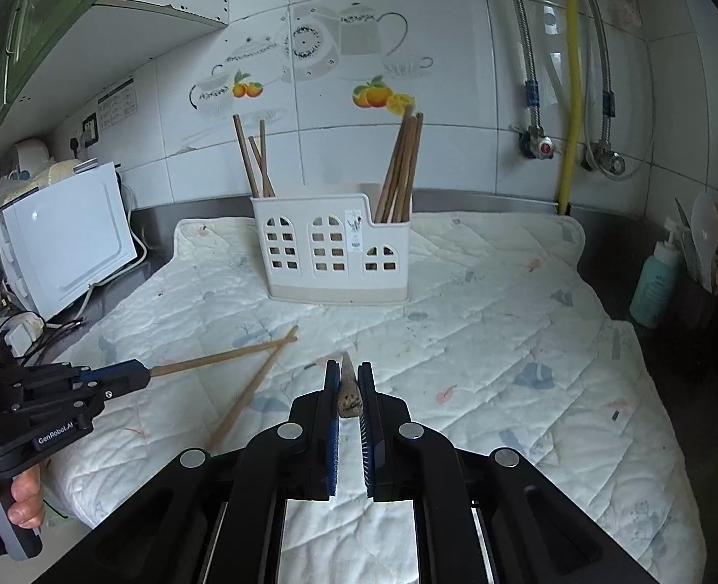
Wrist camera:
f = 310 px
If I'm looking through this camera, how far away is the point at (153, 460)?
I'd say 7.7 in.
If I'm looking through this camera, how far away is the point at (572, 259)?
I'd say 17.7 in.
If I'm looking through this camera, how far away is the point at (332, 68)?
I'd say 16.4 in.
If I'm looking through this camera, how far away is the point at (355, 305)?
I'd say 15.8 in.
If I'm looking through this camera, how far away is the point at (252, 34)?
I'd say 15.6 in.
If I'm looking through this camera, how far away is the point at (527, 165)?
I'd say 17.0 in.
